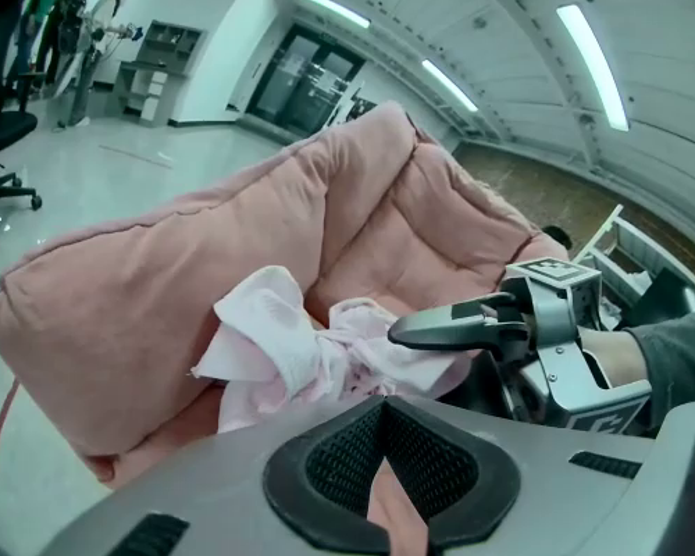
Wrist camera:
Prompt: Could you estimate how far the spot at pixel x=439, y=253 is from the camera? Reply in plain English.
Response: Roughly 456 mm from the viewpoint.

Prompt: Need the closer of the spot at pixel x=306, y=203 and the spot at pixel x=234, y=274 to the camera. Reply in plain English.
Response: Pretty sure it's the spot at pixel x=234, y=274.

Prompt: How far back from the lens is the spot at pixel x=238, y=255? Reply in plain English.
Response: Close to 200 mm.

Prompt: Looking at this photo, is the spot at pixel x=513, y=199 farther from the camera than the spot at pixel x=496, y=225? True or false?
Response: True

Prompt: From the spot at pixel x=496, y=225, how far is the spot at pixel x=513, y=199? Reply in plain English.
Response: I get 3682 mm.

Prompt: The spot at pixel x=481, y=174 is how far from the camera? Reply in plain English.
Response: 3649 mm.

